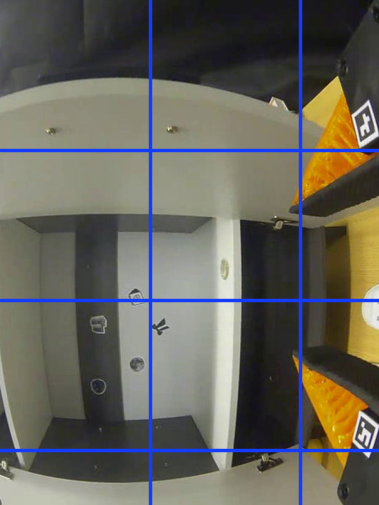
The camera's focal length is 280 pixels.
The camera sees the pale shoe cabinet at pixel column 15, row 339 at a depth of 15.7 inches.
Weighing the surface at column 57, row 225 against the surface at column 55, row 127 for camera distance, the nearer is the surface at column 55, row 127.
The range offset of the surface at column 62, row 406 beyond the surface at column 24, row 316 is 3.3 inches.
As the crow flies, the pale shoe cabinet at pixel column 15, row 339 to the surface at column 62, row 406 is 10.9 inches.
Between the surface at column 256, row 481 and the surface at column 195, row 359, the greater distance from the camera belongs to the surface at column 195, row 359.
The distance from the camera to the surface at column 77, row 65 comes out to 28.1 inches.
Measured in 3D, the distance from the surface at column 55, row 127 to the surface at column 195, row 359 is 24.3 inches.
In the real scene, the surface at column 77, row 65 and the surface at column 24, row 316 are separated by 33.8 inches, point to point.
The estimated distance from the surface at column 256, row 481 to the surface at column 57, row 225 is 26.6 inches.
